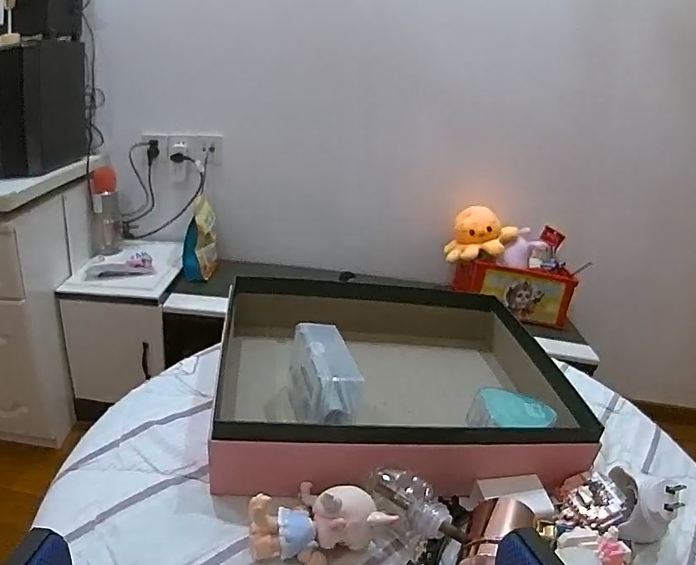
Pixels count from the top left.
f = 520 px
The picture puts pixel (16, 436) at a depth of 1.20 m.
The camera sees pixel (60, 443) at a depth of 1.24 m.
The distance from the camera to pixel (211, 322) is 1.26 m.
